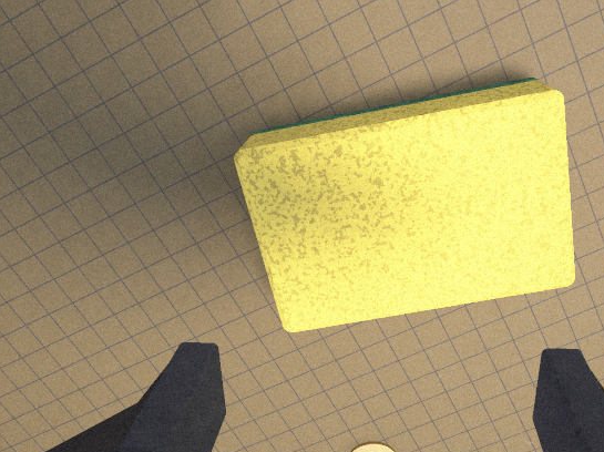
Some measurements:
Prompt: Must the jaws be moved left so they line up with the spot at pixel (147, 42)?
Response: Yes

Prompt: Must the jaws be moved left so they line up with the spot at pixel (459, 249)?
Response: No

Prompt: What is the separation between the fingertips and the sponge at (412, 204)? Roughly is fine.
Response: About 0.09 metres

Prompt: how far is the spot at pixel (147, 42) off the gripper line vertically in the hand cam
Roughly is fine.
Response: Up by 0.05 metres

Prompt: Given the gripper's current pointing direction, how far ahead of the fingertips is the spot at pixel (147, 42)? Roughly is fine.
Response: About 0.12 metres

